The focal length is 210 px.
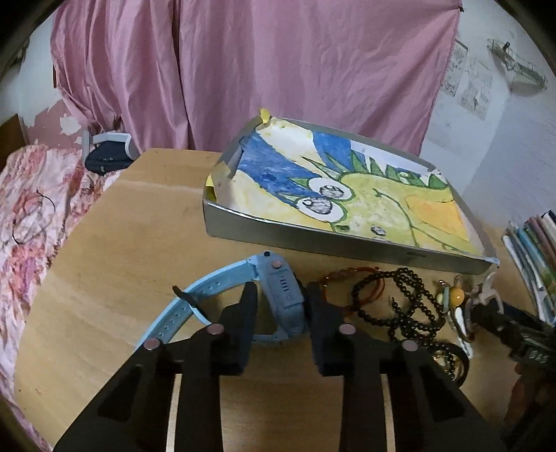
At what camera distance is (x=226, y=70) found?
1.861ft

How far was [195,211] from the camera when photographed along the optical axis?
194 mm

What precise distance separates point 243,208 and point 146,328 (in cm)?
12.7

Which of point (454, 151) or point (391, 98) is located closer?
point (391, 98)

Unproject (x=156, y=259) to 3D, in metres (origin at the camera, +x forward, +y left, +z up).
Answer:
(0.152, 0.100, -0.020)

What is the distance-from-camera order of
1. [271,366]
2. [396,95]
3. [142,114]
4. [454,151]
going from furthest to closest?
1. [454,151]
2. [396,95]
3. [142,114]
4. [271,366]

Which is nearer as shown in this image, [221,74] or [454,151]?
[221,74]

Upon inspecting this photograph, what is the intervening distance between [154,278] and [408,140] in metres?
0.89

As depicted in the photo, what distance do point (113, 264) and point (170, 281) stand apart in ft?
0.20

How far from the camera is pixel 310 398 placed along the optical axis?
0.335 ft

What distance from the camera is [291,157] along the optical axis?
288 mm

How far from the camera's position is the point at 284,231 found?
0.16 meters

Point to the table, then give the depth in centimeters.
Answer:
(114, 243), 15.2 centimeters

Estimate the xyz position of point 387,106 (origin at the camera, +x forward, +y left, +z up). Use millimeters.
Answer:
(593, -390, 462)

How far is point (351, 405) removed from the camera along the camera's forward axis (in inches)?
1.68

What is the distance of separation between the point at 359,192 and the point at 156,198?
239 mm

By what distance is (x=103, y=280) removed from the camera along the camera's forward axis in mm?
127

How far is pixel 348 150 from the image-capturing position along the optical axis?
32.4 cm
